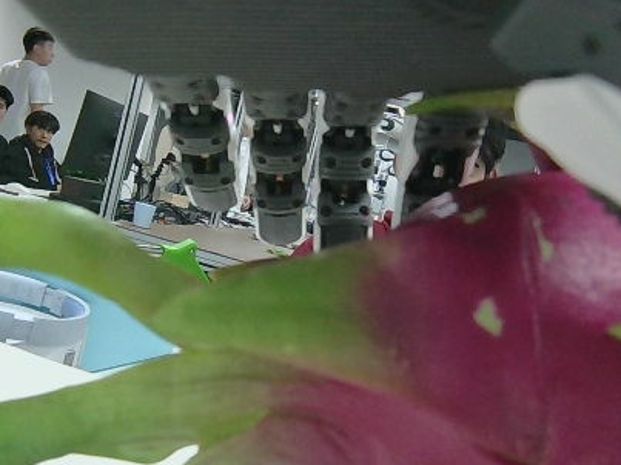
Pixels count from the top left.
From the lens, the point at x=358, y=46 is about 3.4 inches away.
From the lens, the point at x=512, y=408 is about 3.7 inches away.
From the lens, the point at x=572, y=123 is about 3.3 inches away.
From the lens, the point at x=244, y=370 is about 4.7 inches away.
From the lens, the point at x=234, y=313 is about 4.5 inches away.
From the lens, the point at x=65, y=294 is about 29.3 inches away.
